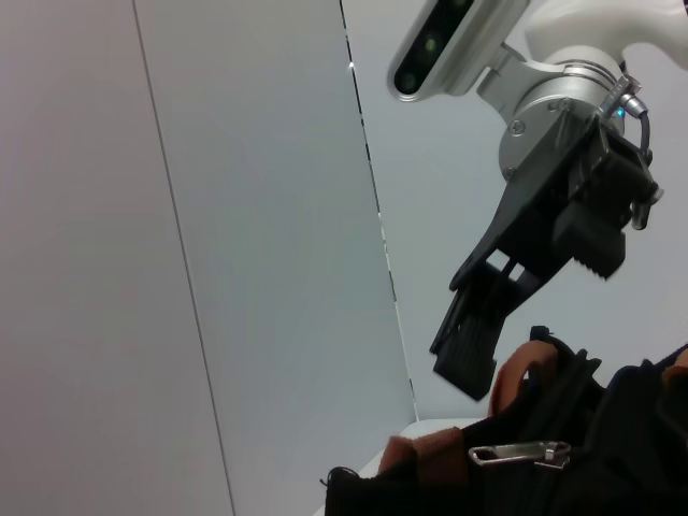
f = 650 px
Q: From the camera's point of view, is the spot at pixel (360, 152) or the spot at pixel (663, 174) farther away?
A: spot at pixel (360, 152)
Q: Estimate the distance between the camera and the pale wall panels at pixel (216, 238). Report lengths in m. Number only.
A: 0.684
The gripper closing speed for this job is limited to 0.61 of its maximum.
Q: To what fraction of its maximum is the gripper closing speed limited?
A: 0.61 of its maximum
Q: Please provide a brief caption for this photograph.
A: Robotic gripper above dark fabric bag
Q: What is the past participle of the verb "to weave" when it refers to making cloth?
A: The past participle is "woven".
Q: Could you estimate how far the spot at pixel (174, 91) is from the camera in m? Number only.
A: 0.655
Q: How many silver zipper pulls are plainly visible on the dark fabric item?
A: One silver zipper pull is plainly visible.
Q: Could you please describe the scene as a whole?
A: A black gripper attached to a white and silver robotic arm hangs over a dark fabric item with brown trim and a metal zipper pull. Part of a sensor-like device with a dark front panel is visible near the top. Pale, plain panels separated by narrow seams fill the background.
